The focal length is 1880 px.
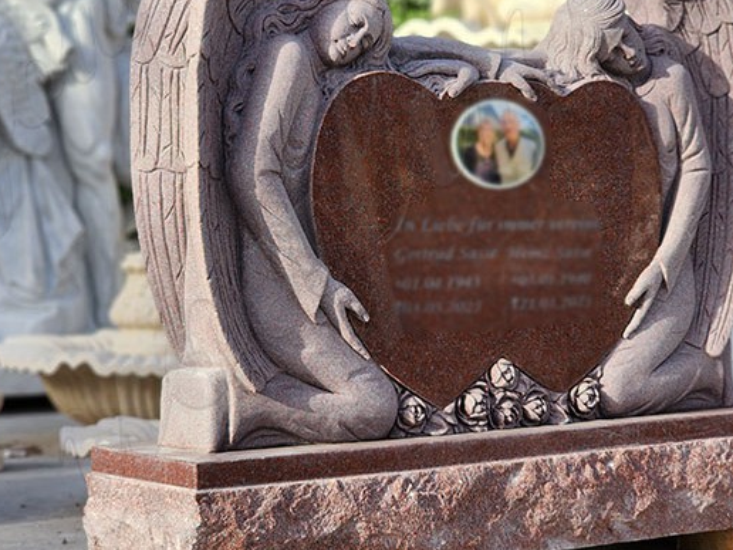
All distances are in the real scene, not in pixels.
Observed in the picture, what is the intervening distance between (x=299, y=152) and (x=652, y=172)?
4.00ft

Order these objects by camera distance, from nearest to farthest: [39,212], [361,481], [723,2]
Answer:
[361,481]
[723,2]
[39,212]

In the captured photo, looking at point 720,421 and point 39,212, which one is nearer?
point 720,421

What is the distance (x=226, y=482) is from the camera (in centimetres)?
465

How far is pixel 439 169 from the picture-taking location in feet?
17.1

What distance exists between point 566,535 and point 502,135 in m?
1.13

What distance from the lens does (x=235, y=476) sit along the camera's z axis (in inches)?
184

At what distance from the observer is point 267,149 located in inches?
192

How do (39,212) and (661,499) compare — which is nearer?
(661,499)

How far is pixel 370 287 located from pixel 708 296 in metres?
1.23

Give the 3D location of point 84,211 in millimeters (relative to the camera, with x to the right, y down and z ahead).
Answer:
(-1605, -364, 10727)

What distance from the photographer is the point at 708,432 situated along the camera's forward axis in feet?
18.3

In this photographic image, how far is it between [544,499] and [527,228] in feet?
2.53

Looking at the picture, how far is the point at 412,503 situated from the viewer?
4953 mm

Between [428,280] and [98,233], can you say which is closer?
[428,280]

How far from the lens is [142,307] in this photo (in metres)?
8.07

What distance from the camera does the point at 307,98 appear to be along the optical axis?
16.3 feet

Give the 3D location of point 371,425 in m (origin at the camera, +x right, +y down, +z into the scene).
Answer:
(0.01, 0.40, 5.00)

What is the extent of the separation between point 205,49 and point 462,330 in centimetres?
109

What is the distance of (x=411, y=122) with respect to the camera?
16.9 ft

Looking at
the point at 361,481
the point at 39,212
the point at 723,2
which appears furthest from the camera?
the point at 39,212

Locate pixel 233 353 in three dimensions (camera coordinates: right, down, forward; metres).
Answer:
(-0.34, 0.20, 4.82)

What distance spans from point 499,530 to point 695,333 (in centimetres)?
101
